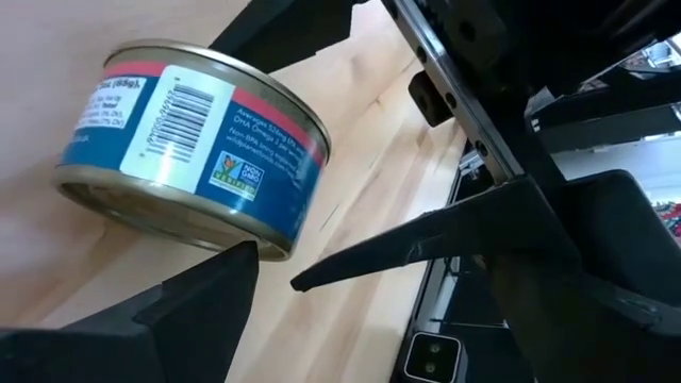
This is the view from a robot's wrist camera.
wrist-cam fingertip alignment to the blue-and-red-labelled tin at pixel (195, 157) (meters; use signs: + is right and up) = [-0.048, +0.034]
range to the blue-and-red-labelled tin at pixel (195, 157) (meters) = 0.089
